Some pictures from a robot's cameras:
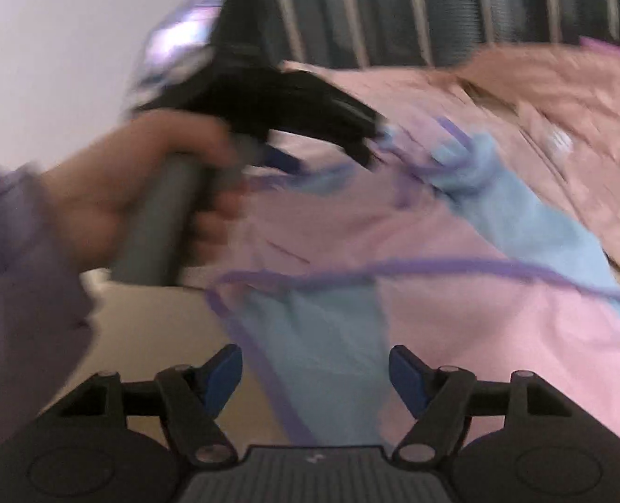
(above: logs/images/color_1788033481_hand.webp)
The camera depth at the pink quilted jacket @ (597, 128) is 313 millimeters.
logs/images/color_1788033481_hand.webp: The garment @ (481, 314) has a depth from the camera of 183 millimeters.
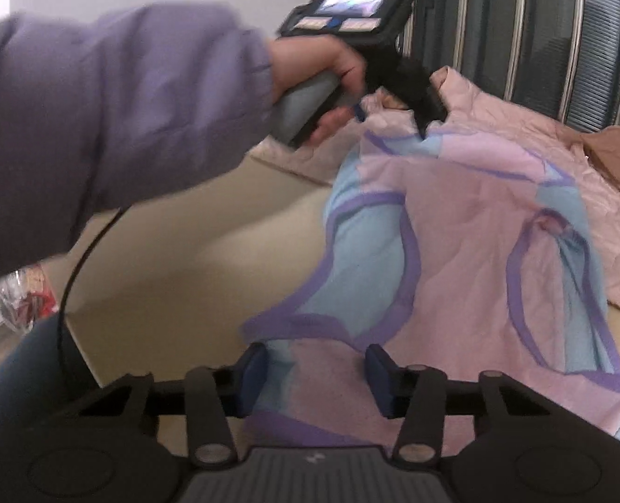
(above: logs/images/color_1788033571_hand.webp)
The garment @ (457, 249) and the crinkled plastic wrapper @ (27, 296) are 1161 millimeters apart.
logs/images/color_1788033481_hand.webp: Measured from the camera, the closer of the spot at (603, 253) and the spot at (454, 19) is the spot at (603, 253).
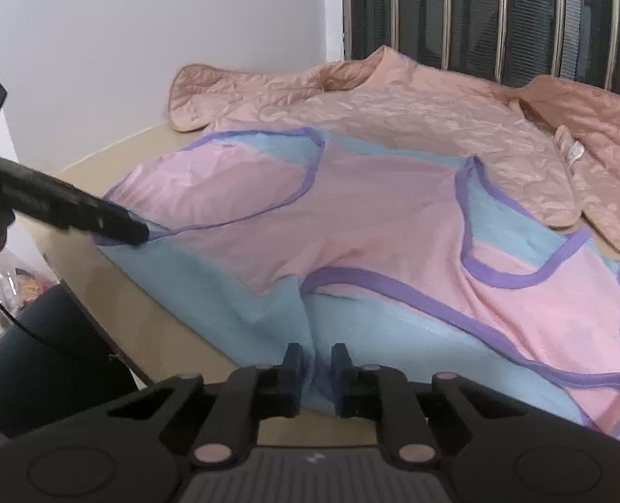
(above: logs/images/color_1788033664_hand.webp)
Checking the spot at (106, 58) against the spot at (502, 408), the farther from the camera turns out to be the spot at (106, 58).
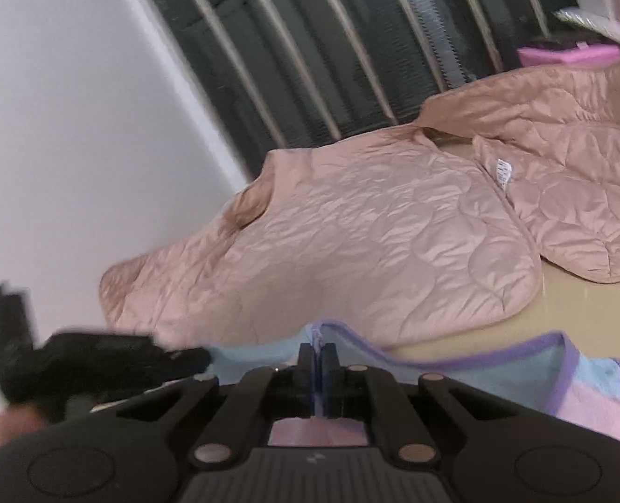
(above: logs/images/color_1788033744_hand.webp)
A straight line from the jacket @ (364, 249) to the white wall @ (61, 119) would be 685 millimeters long.
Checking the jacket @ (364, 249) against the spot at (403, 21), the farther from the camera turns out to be the spot at (403, 21).
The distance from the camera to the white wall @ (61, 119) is 568 millimeters.
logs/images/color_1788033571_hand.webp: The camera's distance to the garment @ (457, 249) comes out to 257 millimeters.
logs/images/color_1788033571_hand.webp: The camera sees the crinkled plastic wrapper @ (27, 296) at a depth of 823 millimeters.
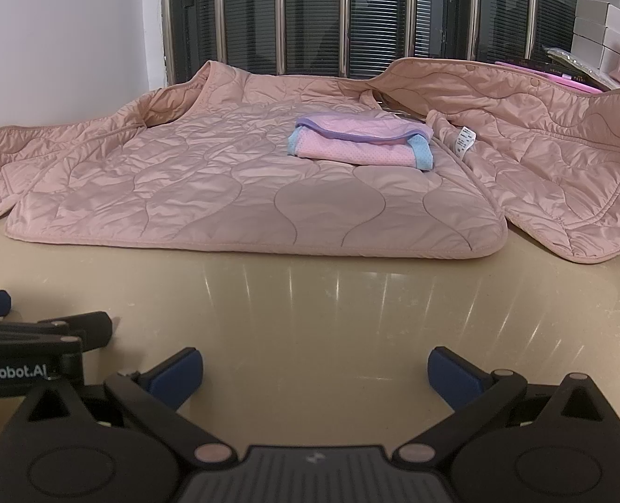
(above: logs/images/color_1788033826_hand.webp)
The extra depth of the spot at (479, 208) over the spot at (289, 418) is 128 millimeters.
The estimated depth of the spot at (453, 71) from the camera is 439 millimeters.
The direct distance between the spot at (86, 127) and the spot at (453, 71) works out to 658 millimeters.
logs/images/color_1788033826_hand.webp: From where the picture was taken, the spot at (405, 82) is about 513 millimeters away.
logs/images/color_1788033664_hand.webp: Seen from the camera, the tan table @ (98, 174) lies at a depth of 437 millimeters.
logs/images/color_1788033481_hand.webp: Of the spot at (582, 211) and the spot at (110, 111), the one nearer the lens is the spot at (582, 211).
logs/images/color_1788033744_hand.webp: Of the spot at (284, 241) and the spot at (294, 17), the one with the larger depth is the spot at (294, 17).
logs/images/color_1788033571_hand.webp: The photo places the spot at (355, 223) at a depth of 279 millimeters.
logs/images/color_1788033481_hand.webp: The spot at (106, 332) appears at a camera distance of 251 millimeters.
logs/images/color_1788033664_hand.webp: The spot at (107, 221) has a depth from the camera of 208 millimeters.
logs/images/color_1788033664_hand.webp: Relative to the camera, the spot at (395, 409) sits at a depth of 70 millimeters.
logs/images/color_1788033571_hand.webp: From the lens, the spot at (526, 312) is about 202 millimeters away.
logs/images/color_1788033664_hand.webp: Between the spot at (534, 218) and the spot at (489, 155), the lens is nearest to the spot at (534, 218).
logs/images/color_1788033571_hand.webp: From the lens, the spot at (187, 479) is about 46 millimeters away.
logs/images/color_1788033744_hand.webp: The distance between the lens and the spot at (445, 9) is 592 millimeters.
